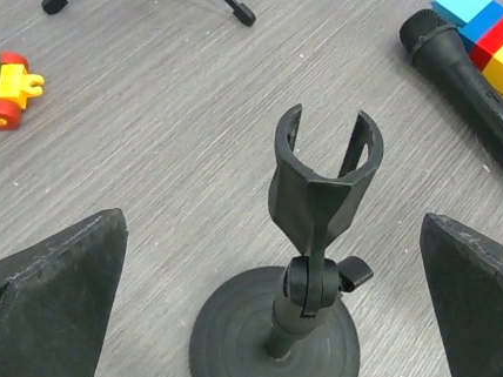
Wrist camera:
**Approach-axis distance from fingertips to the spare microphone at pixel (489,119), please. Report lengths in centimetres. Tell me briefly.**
Roughly 22.1 cm ahead of the tips.

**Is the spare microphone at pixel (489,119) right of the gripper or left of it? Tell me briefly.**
My answer: right.

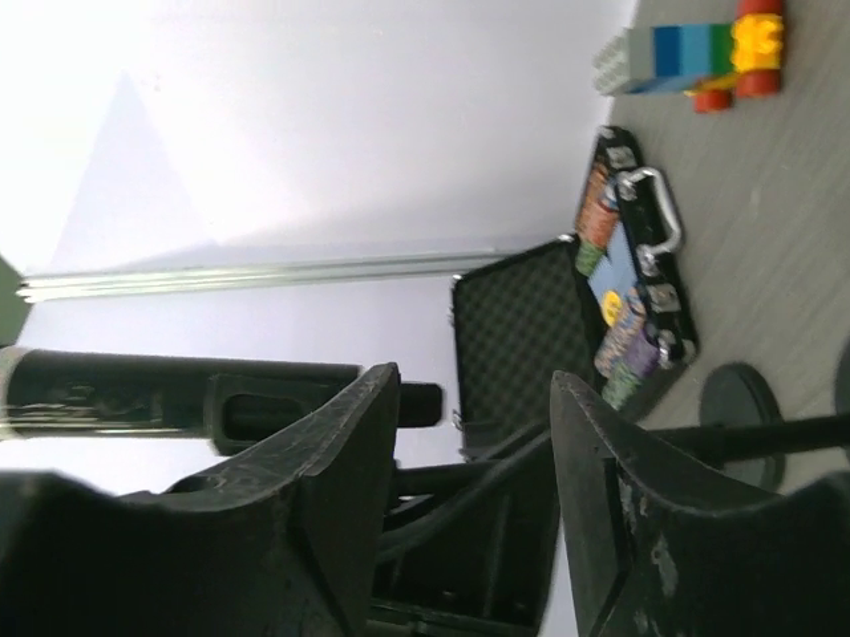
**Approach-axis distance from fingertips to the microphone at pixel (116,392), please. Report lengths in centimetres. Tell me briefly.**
Roughly 3.4 cm ahead of the tips.

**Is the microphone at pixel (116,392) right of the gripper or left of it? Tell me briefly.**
My answer: left.

